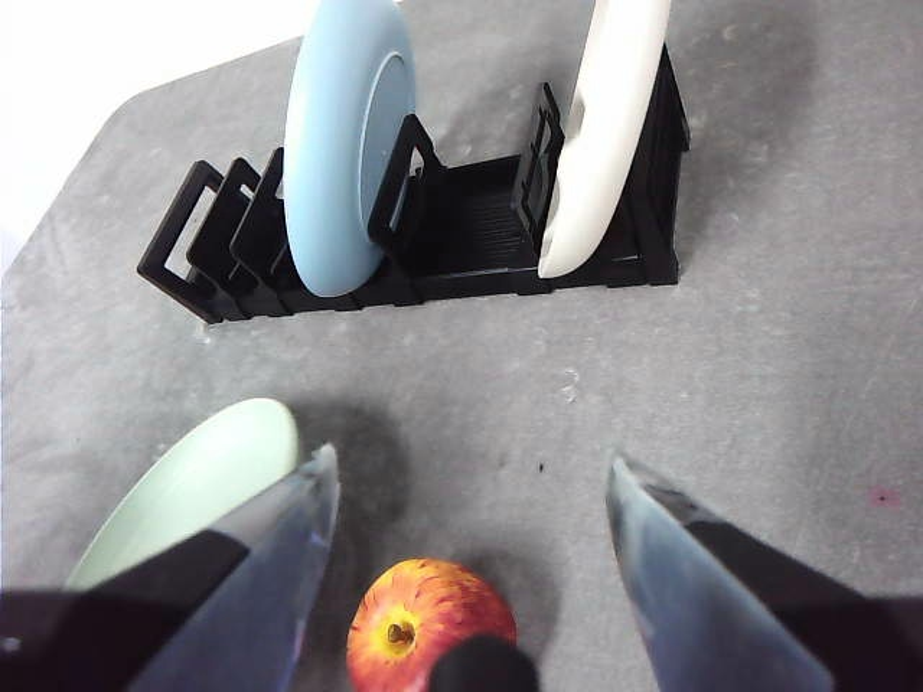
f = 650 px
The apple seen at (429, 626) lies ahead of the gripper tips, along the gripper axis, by 9.5 centimetres.
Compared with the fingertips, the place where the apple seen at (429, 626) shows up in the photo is lower.
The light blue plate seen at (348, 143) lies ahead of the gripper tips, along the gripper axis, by 24.8 centimetres.
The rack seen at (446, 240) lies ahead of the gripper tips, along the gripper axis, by 35.6 centimetres.
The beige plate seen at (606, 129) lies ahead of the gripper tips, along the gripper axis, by 16.3 centimetres.
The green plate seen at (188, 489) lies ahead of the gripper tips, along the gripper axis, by 25.1 centimetres.
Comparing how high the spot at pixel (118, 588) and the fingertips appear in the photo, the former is lower.
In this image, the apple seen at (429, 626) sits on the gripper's left.
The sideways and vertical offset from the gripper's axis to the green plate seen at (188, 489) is 18.6 centimetres to the left and 17.2 centimetres down.
